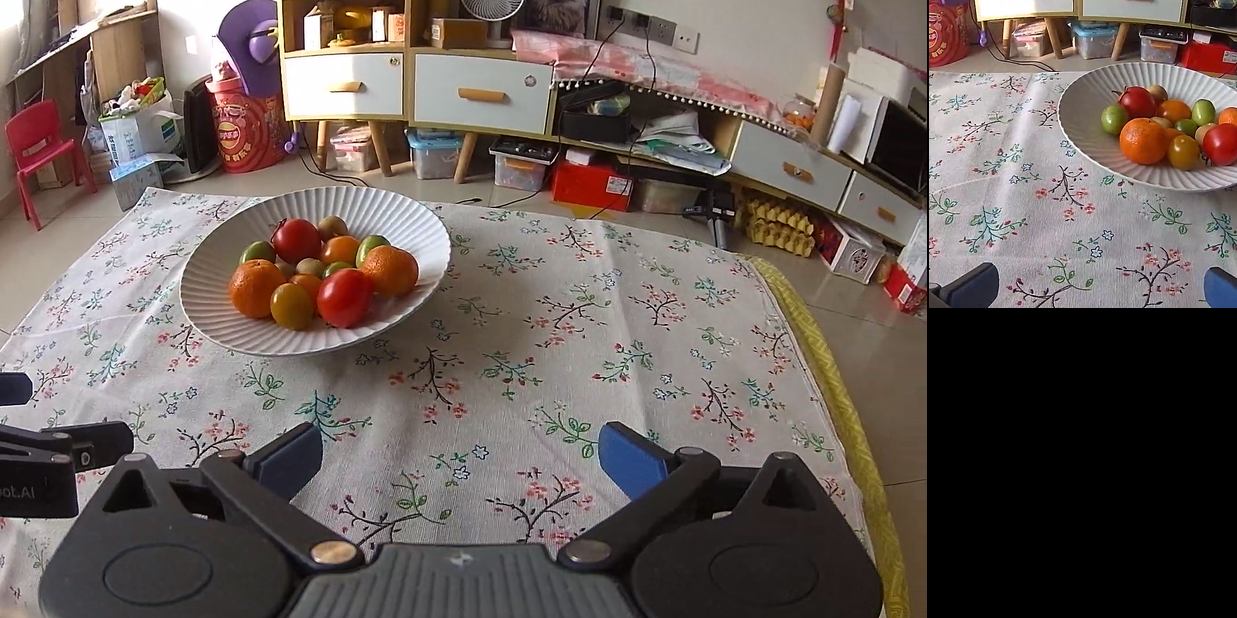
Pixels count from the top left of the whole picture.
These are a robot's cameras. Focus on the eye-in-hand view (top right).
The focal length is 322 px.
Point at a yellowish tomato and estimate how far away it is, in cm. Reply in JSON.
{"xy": [1183, 153], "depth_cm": 25.8}
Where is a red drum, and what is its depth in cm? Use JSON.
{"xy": [942, 33], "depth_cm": 107.3}
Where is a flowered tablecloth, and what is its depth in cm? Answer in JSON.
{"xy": [947, 175], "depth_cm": 28.7}
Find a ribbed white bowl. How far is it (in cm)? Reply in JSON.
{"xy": [1111, 162], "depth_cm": 25.9}
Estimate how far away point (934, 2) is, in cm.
96.9
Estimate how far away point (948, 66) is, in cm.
115.9
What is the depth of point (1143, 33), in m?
1.09
